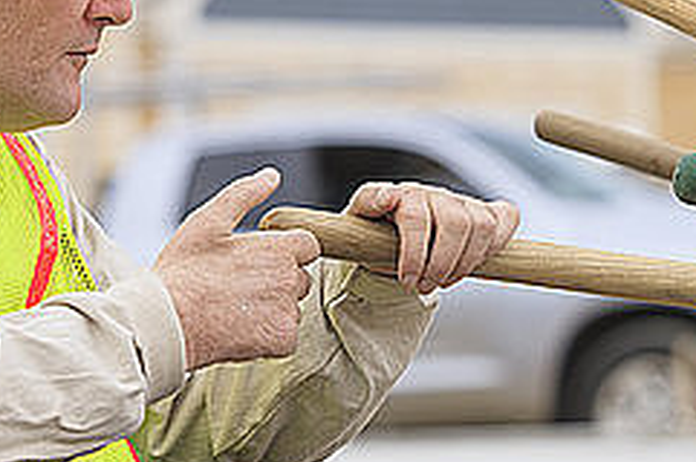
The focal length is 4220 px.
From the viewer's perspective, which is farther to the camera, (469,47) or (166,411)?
(469,47)

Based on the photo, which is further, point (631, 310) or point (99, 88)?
point (99, 88)

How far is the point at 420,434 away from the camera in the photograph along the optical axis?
2207cm

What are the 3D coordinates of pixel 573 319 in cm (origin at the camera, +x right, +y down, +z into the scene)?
(111, 44, 2088)

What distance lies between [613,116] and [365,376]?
40.9 meters

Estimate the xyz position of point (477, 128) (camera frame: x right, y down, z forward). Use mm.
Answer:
(672, -531, 21859)

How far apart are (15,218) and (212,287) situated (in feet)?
1.76

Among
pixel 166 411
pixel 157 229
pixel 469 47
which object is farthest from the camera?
pixel 469 47

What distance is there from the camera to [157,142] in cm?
2161

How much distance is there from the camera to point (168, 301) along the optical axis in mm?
4071

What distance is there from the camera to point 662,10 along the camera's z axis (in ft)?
14.4

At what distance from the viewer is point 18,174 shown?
4.76 meters

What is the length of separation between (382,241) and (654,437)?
1696cm

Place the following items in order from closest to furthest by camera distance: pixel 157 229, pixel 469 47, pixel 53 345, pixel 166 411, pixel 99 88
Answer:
pixel 53 345
pixel 166 411
pixel 157 229
pixel 99 88
pixel 469 47

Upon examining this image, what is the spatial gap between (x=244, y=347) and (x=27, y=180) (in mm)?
685

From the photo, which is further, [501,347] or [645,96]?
[645,96]

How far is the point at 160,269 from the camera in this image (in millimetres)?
4168

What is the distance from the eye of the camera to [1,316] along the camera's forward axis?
14.1 ft

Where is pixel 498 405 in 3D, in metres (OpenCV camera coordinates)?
(0.75, 0.88, 21.21)

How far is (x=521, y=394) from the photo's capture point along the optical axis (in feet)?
69.1

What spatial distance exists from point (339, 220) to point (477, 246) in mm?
150

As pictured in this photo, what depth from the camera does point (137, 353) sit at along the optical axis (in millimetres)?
3988

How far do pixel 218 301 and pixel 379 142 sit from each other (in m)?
17.5
